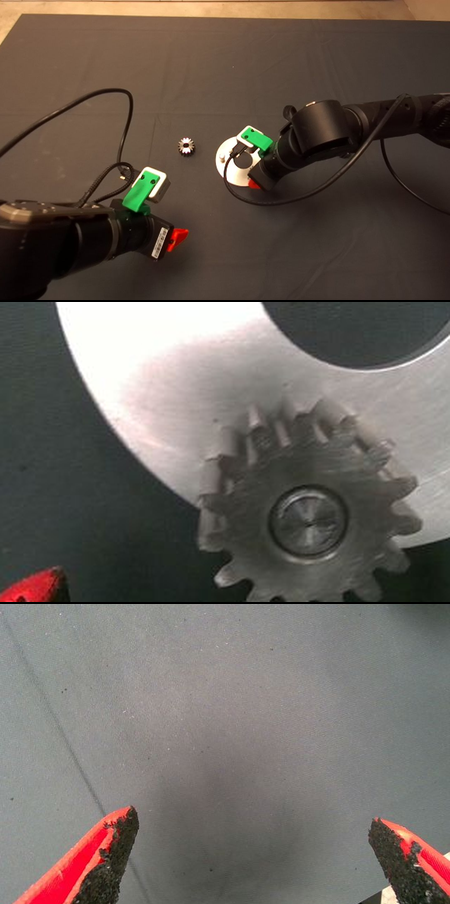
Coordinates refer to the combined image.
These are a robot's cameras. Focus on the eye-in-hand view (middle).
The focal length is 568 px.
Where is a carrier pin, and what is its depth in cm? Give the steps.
Position in the image: (309, 519)
Edges: (269, 523), (346, 523)
Size in the image = 346 - 269 = 77 px
Real size: about 1.4 cm
Depth = focal length * real size / size in the image = 568 * 1.4 / 77 = 10.3 cm
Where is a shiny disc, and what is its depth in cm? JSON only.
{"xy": [180, 361], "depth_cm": 12.6}
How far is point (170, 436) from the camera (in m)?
0.13
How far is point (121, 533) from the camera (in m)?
0.14
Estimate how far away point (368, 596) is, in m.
0.11
